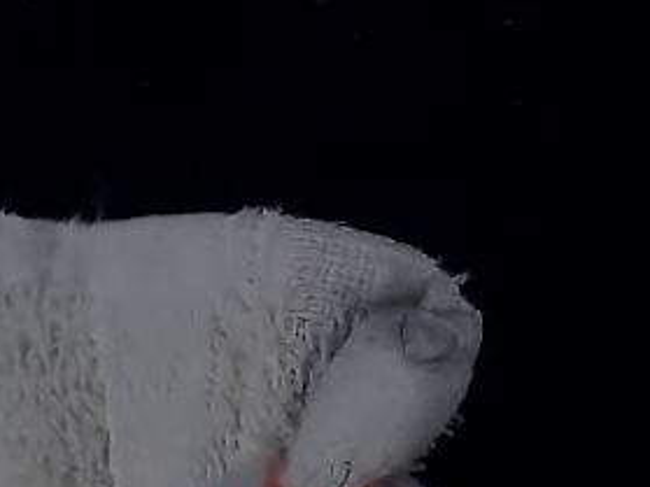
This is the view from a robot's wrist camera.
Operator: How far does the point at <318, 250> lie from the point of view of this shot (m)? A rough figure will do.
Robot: Roughly 0.14 meters.
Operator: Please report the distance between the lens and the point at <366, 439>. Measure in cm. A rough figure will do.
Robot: Roughly 12 centimeters.
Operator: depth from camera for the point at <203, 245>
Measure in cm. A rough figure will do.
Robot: Maybe 15 centimeters.
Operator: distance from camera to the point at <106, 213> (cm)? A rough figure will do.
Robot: It's about 15 centimeters away.
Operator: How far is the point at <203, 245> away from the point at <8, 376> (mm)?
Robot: Roughly 31 millimeters.
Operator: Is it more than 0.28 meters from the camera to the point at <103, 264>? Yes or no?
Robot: No
